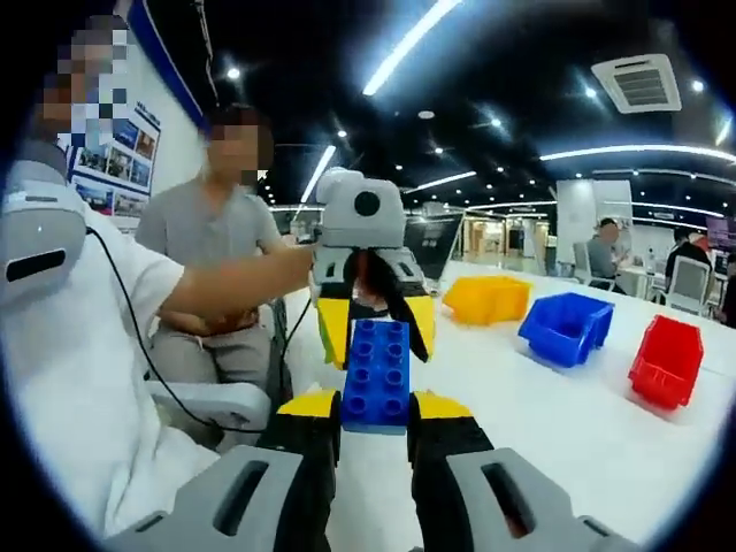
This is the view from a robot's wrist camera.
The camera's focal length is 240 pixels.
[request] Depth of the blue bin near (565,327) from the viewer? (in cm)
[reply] Depth: 34.6 centimetres.
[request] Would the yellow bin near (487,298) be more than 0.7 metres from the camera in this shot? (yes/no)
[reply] No
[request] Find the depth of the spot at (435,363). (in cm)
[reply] About 30.6 centimetres.
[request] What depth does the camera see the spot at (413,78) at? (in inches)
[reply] Looks like 77.4 inches.
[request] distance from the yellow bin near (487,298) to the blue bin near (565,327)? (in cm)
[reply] About 17.6 centimetres.
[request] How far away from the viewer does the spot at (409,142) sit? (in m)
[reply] Its depth is about 3.519 metres.
